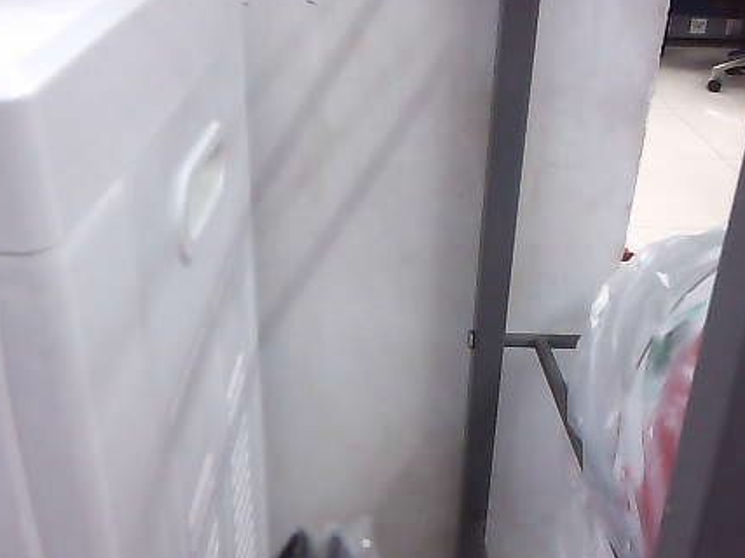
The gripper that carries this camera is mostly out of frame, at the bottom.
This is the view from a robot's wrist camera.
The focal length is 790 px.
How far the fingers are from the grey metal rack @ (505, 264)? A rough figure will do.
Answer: ~16 inches
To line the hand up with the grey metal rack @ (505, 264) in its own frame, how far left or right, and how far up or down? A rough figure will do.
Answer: right 3 inches and down 8 inches
